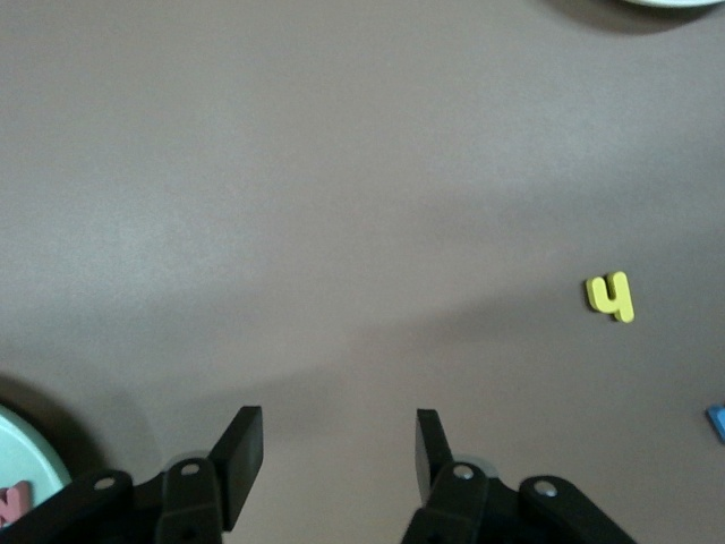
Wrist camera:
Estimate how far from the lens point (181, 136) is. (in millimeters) 277 mm
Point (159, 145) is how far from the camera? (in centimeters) 27.8 cm
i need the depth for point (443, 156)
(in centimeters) 28.1 cm
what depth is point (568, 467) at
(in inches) 12.0 in
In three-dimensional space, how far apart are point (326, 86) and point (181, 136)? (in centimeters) 9.7 cm
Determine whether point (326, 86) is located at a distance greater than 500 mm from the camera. No
